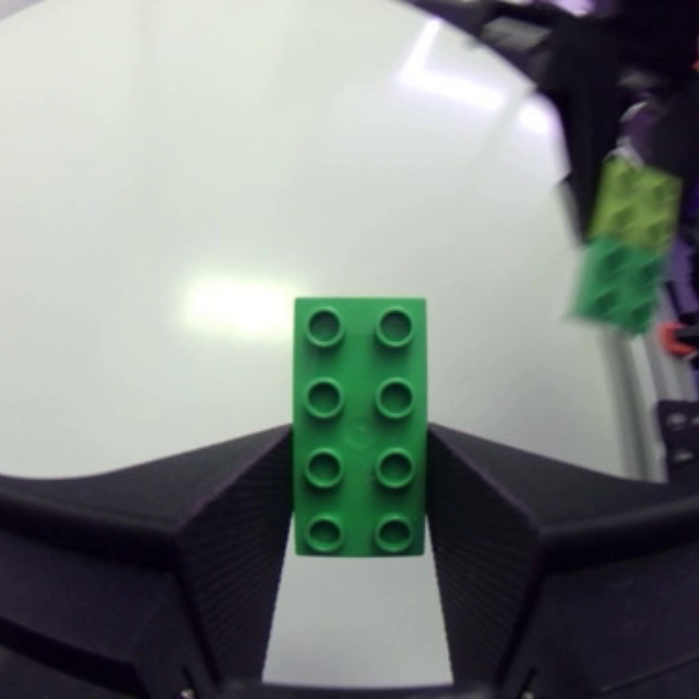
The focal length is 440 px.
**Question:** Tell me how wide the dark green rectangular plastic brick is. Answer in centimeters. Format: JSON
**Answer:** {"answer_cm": 3.1}

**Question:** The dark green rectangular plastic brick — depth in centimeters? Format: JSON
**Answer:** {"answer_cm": 9.8}

